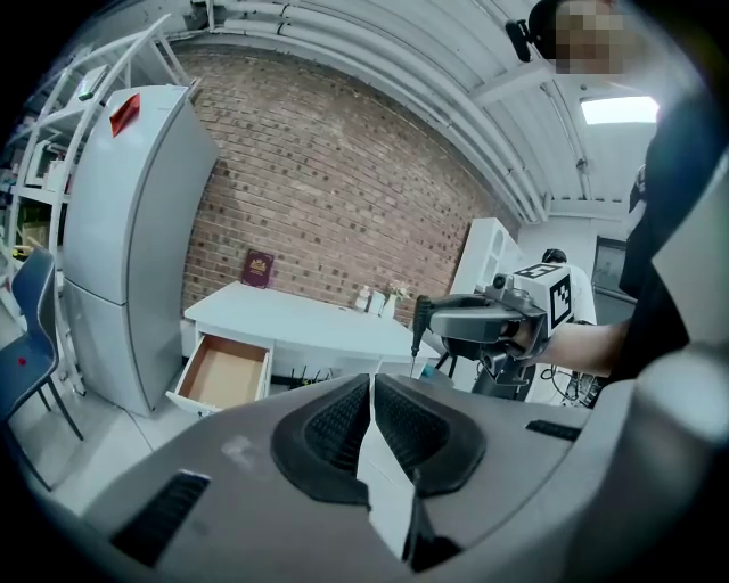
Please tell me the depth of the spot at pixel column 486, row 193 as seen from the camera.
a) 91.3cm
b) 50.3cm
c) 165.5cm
c)
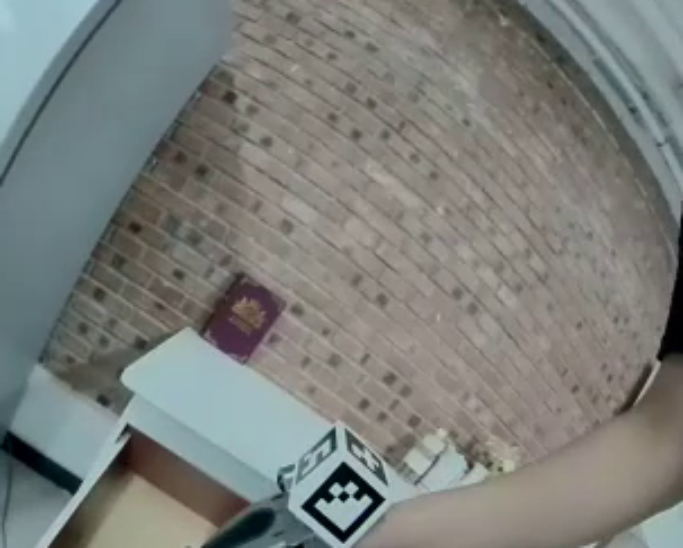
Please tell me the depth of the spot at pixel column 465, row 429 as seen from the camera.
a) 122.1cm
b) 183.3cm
a)
